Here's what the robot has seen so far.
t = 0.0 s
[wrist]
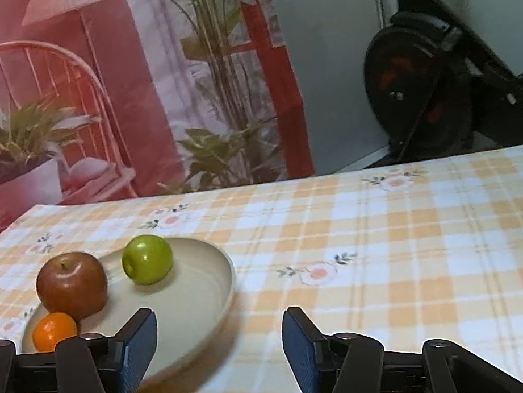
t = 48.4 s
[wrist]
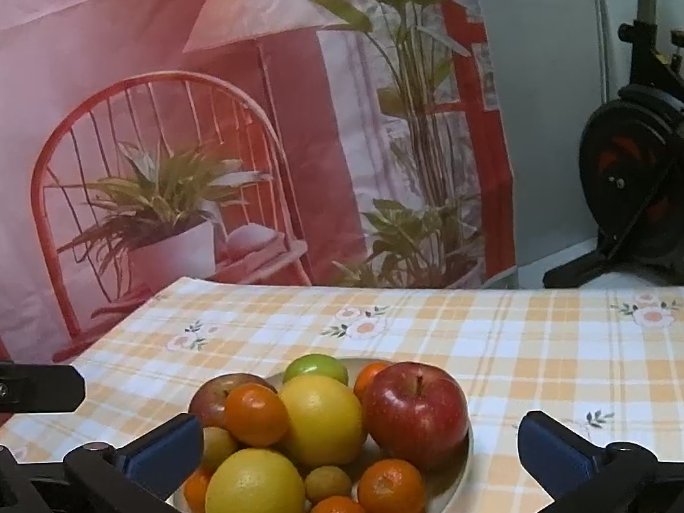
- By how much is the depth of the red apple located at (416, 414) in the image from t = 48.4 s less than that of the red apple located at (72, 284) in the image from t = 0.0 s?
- 8.9 centimetres
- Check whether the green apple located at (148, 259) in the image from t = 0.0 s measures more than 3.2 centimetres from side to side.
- Yes
